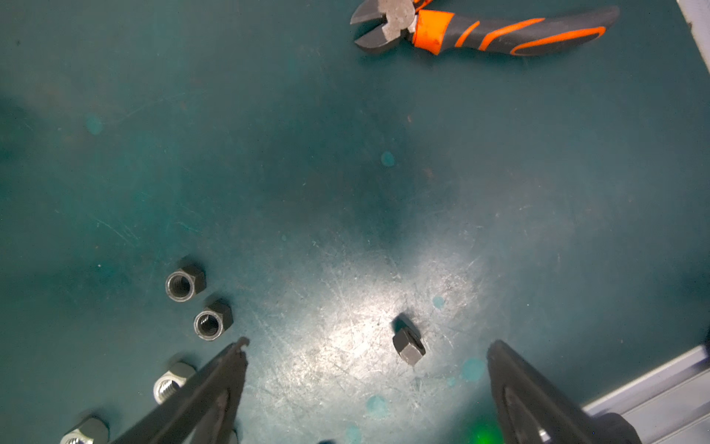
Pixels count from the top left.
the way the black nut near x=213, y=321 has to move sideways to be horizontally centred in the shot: right.
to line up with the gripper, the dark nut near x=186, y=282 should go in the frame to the right.
